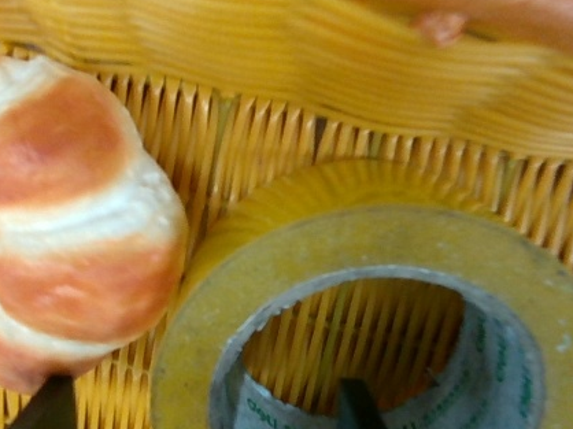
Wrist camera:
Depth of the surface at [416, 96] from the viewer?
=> around 5.4 inches
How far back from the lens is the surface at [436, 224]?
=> around 4.7 inches
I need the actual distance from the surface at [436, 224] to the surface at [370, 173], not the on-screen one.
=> around 1.3 inches
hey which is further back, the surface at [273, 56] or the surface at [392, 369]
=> the surface at [392, 369]
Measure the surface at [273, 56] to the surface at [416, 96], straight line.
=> around 1.5 inches
